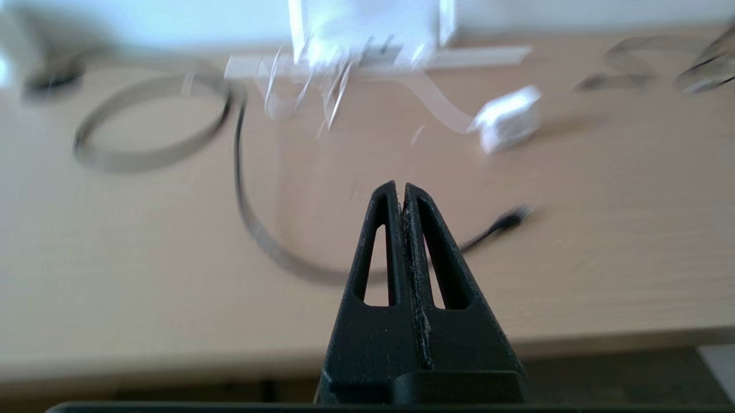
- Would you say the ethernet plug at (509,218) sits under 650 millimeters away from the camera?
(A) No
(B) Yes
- (B)
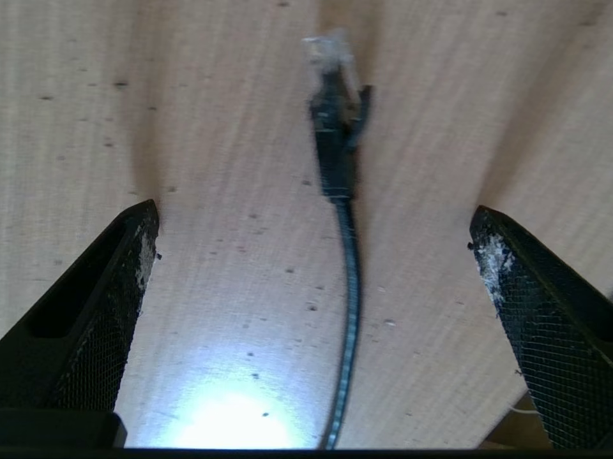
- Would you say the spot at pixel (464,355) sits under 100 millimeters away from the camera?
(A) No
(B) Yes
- (A)
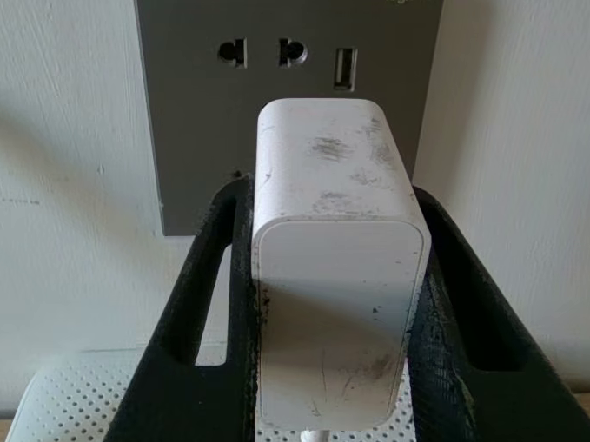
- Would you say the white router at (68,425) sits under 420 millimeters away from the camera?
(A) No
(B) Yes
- (B)
